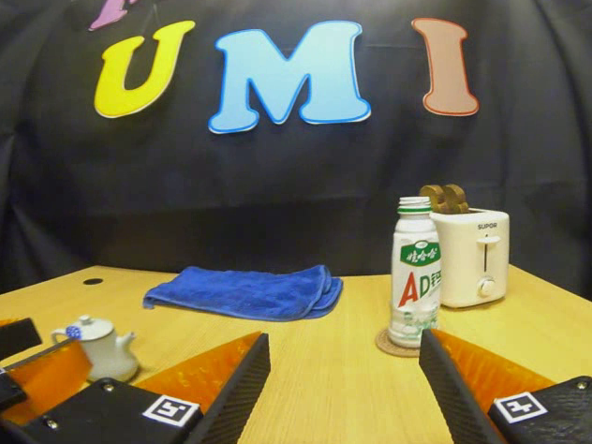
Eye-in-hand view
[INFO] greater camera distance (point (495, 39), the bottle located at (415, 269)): Point (495, 39)
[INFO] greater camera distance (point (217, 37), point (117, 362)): Point (217, 37)
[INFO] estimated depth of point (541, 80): 491 mm
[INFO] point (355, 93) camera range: 571 mm
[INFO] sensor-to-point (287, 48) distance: 577 mm
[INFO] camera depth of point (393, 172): 592 mm
